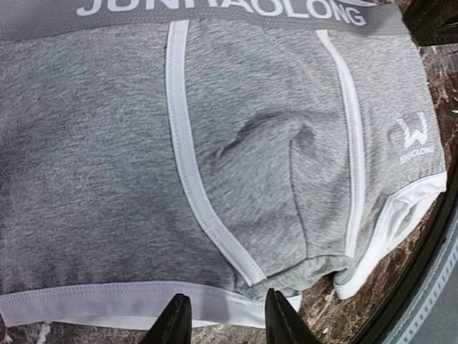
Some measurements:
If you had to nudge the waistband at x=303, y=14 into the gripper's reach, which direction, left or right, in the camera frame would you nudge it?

left

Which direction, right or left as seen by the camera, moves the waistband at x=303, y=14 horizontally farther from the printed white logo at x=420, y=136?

left

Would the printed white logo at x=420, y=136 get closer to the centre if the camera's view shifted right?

yes

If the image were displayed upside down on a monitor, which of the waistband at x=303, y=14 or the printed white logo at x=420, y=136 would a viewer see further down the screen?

the waistband

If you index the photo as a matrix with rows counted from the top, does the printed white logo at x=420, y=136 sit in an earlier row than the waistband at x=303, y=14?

no

